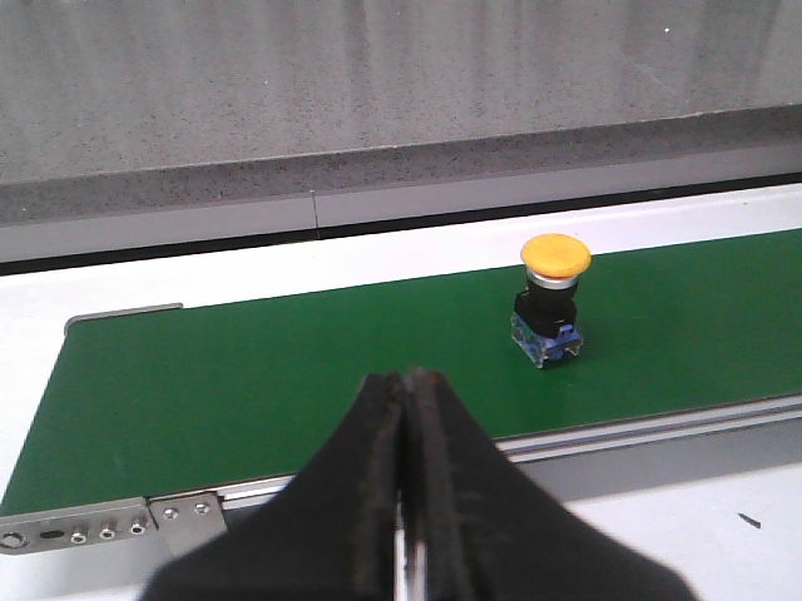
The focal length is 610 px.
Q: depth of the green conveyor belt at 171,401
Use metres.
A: 0.37 m.
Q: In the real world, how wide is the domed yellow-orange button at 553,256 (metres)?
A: 0.04 m.
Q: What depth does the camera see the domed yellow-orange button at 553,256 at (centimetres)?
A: 33 cm.
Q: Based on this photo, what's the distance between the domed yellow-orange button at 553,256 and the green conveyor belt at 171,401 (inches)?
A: 9 in.
